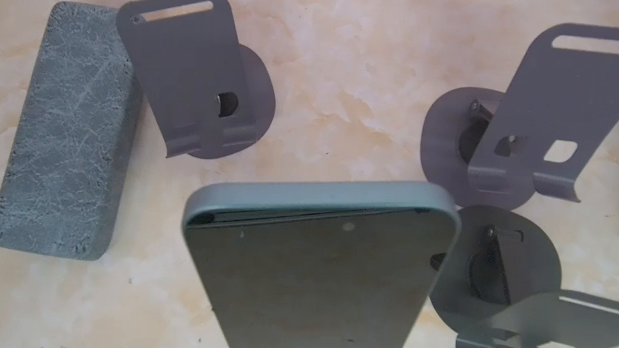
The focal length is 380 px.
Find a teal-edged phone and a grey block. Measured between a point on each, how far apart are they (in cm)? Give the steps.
Teal-edged phone: pixel (316, 261), depth ~ 10.4 cm
Grey block: pixel (61, 191), depth ~ 23.7 cm
Difference in the image plane ~ 15.2 cm
Depth difference = 23.7 - 10.4 = 13.3 cm
Total distance = sqrt(difference in the image plane**2 + depth difference**2) = sqrt(15.2**2 + 13.3**2) = 20.2 cm
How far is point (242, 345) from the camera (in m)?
0.152
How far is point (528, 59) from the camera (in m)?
0.167
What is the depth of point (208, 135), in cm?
23.5
